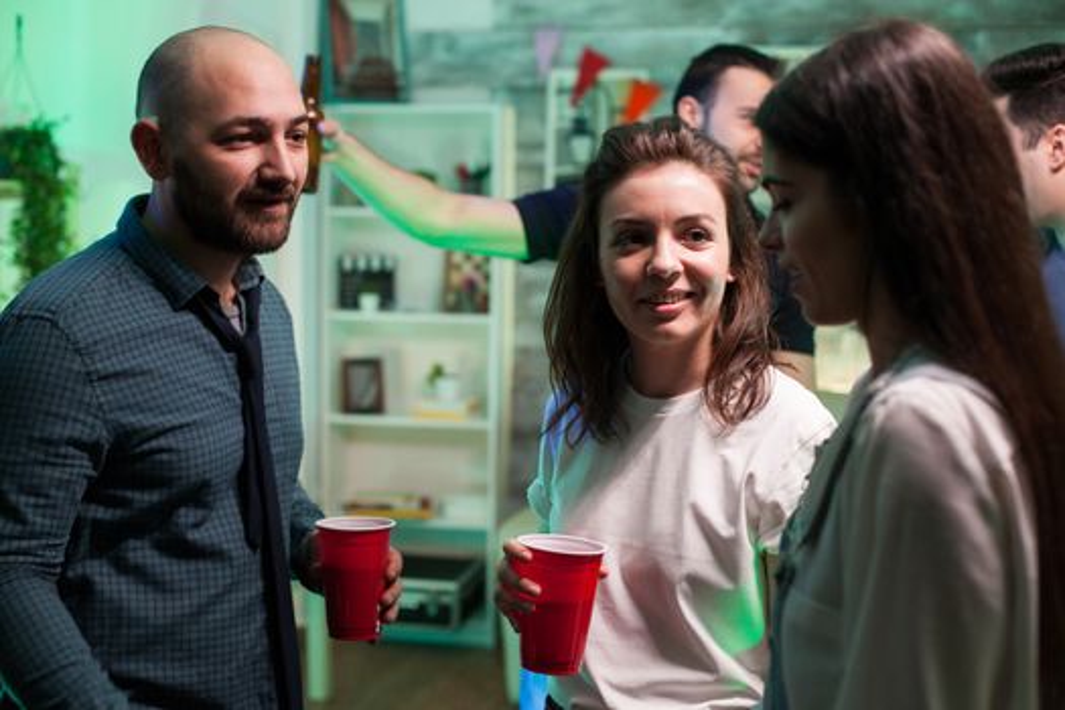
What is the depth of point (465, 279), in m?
4.609
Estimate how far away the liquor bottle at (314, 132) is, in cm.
215.0
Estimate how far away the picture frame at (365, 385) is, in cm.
470.7
